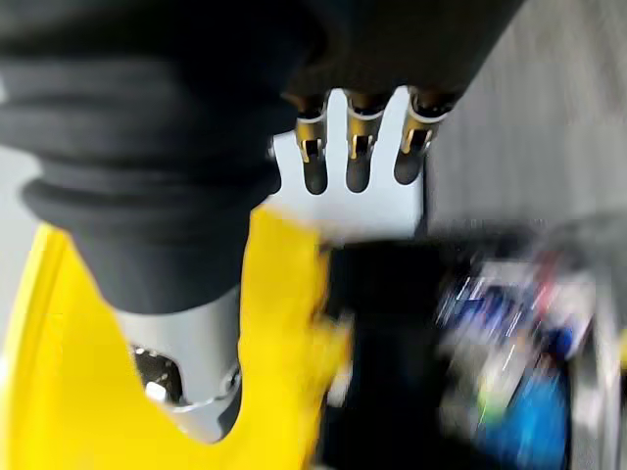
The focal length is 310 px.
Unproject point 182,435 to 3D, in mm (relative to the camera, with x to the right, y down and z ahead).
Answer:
(-123, 197, 323)

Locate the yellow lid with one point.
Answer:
(274, 323)

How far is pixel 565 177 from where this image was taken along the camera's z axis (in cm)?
53.7

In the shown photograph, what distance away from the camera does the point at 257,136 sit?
0.197ft

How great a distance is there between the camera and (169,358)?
0.242ft

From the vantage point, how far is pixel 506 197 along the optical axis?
597 mm

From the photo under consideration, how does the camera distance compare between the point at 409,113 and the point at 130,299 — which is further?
the point at 409,113

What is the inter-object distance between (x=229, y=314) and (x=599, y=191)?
670 millimetres

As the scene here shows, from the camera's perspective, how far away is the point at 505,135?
62.0cm

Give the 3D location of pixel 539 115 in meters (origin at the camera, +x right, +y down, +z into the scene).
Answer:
(0.453, -0.252, 0.584)

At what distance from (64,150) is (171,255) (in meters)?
0.02

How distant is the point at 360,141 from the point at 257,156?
0.387 ft

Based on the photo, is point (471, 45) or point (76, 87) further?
point (471, 45)

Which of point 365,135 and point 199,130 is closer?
point 199,130

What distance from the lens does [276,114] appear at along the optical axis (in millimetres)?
63

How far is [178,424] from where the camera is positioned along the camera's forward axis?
8.6 cm

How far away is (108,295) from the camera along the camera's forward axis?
66 millimetres
